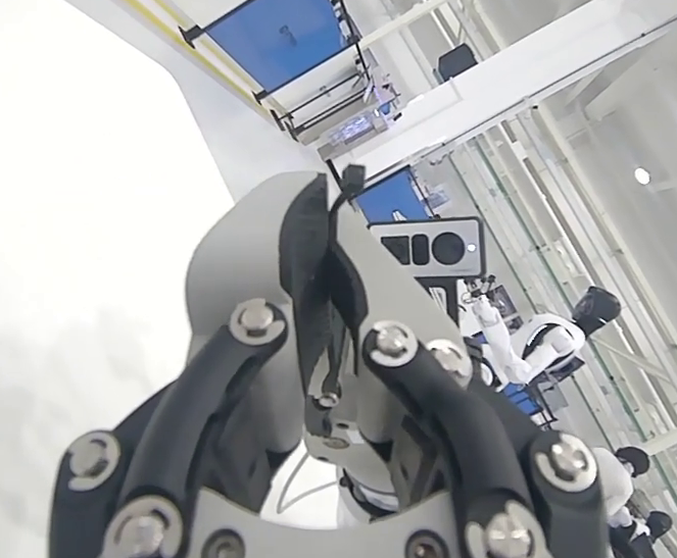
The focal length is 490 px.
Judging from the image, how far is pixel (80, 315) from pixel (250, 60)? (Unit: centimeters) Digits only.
425.4
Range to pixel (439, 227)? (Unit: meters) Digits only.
0.264
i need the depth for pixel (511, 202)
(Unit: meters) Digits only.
5.933
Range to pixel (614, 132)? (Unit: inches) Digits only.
203.9
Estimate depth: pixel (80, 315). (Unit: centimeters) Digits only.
29.7
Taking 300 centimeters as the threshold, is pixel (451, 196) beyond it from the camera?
yes
